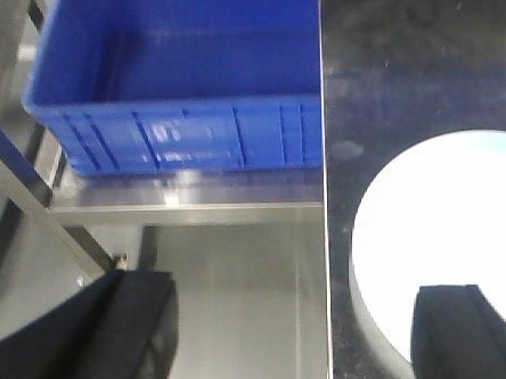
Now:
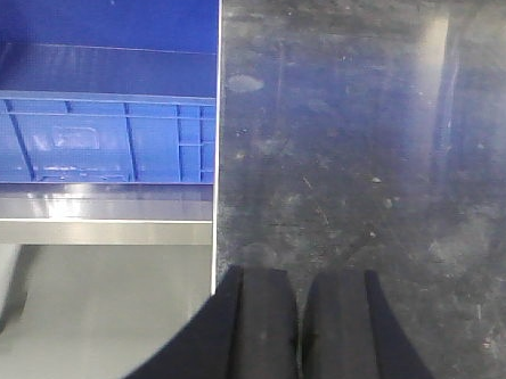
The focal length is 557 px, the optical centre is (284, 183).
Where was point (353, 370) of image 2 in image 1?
on the gripper
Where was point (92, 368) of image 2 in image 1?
[215, 314]
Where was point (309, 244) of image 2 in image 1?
hidden
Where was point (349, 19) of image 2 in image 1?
[444, 64]
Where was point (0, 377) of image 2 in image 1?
hidden
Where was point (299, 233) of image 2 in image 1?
hidden
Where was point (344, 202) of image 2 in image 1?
hidden
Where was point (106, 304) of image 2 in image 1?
[223, 257]
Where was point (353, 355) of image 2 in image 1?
on the gripper
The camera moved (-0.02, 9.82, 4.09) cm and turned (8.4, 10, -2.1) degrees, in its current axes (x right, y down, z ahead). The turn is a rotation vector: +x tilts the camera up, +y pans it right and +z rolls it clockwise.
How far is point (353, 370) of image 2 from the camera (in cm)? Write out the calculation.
Same point in image 1: it moves with the camera, so can't triangulate
Depth by eye ≈ 8.6 cm
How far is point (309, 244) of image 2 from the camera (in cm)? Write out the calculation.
Same point in image 1: hidden, so can't triangulate
Depth by eye ≈ 28.5 cm
